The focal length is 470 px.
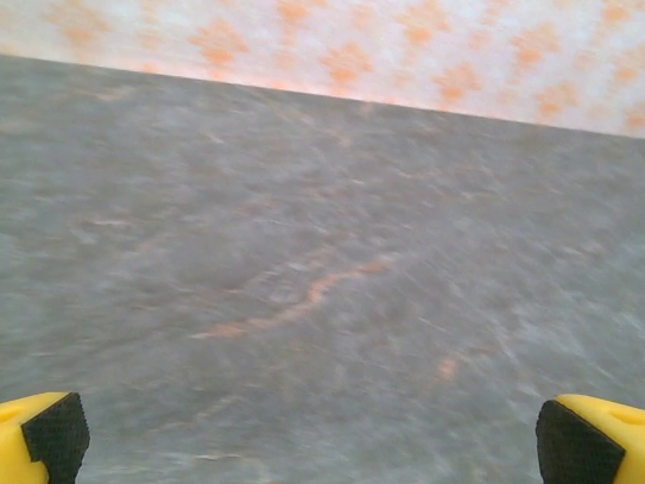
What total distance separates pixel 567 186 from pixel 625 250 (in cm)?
9.7

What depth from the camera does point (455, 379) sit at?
0.346m

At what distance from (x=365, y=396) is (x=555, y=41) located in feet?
1.551

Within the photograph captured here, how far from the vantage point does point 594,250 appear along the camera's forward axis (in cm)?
48.8

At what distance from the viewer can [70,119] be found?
42.1cm

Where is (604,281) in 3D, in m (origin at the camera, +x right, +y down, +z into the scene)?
(0.273, 0.038, 0.459)

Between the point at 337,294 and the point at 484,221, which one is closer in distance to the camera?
the point at 337,294

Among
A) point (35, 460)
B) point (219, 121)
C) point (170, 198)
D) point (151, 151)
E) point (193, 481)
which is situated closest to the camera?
point (35, 460)

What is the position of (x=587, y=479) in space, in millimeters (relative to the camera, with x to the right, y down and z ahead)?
(45, 40, 80)

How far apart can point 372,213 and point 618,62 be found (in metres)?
0.397

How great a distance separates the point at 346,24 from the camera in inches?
19.60

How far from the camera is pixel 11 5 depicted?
43.7cm

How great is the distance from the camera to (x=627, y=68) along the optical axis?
0.590 meters

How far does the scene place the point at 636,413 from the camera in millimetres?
82

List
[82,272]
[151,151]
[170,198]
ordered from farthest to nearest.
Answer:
[151,151], [170,198], [82,272]

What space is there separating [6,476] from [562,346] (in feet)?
1.350

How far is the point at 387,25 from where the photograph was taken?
50.6 cm

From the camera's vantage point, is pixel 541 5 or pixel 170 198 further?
pixel 541 5

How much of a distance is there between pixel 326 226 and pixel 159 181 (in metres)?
0.150

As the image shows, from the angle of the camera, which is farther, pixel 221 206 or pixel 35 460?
pixel 221 206

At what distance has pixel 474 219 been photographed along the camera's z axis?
1.548 feet

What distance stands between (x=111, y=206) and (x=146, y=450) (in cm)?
19.4

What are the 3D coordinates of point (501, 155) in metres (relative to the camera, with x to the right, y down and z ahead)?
(0.213, -0.103, 0.561)
